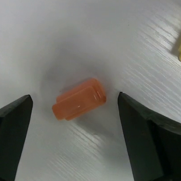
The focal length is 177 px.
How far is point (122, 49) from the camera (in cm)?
14.9
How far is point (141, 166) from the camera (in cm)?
9.3
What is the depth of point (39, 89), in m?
0.171
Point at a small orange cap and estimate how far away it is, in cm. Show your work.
Location: (79, 99)
Opposite edges: (54, 113), (103, 87)
Apparent size = sqrt((103 - 54)^2 + (113 - 87)^2) = 55 px
True size: about 4.9 cm
Distance = focal length * true size / apparent size = 177 * 4.9 / 55 = 15.8 cm
